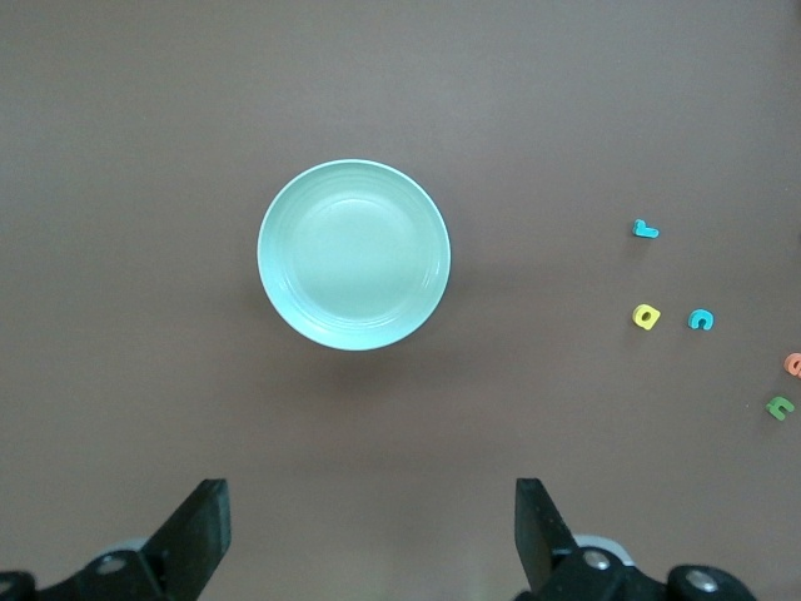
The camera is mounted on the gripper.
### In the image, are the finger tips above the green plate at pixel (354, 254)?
No.

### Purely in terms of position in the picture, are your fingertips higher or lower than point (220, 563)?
In the picture, the fingertips appear higher than point (220, 563).

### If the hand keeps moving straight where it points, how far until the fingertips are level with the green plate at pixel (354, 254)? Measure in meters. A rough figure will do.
The axial distance from the jaws to the green plate at pixel (354, 254) is 0.36 meters.

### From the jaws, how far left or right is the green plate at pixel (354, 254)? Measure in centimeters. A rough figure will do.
The left/right gap between the gripper fingers and the green plate at pixel (354, 254) measures 4 centimeters left.

